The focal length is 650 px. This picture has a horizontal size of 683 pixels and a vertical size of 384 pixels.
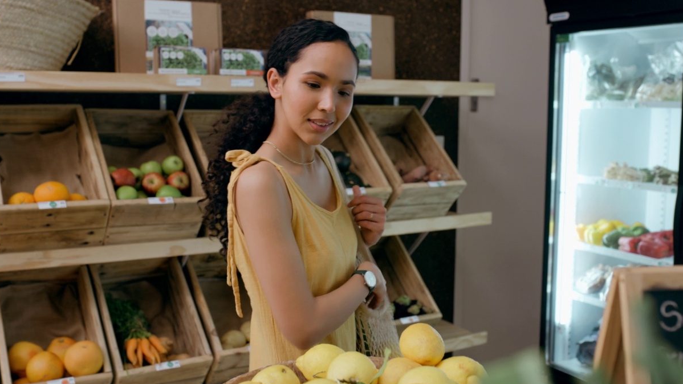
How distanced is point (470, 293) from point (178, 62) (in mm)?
2436

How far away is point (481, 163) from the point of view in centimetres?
397

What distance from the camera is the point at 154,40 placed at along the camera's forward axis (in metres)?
2.66

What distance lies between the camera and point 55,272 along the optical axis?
267cm

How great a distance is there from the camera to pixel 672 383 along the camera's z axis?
1.49ft

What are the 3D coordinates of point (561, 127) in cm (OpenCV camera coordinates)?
(100, -30, 297)

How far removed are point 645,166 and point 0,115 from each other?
9.08 ft

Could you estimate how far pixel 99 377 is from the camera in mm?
2251

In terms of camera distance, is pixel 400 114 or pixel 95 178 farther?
pixel 400 114

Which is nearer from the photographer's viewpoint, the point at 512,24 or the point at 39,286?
the point at 39,286

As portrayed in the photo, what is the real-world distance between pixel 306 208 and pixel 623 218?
2239 millimetres

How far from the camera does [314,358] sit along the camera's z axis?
104 centimetres

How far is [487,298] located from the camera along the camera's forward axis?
160 inches

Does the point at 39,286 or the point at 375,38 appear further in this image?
the point at 375,38

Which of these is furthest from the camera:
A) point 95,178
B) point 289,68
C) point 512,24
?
point 512,24

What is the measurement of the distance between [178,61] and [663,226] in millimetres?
2272

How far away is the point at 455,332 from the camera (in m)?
3.25

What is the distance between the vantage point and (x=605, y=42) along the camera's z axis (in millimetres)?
2975

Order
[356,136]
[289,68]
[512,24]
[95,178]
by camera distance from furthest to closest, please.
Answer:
[512,24] → [356,136] → [95,178] → [289,68]

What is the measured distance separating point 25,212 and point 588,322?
2.57 metres

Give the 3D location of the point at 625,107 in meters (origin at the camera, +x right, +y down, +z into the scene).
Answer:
(1.29, -0.38, 2.96)

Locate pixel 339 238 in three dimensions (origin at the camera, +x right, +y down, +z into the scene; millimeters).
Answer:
(-5, 108, 1500)

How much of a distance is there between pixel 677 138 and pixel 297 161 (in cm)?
207
